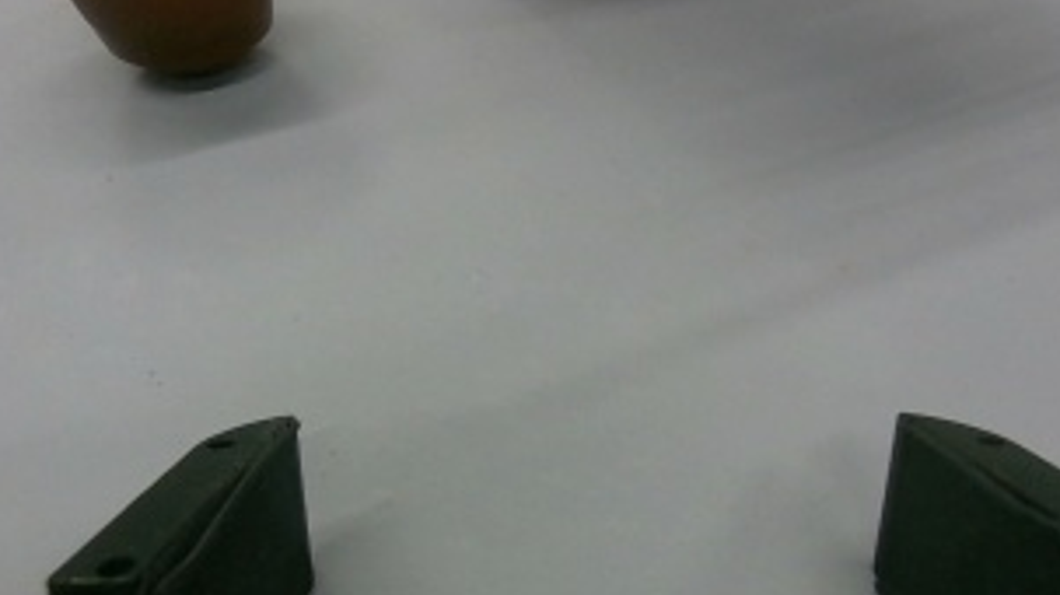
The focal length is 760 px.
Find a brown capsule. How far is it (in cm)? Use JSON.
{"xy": [169, 26], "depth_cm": 15.3}
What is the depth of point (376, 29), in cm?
19.0
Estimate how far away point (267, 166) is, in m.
0.155
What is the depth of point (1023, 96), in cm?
17.7
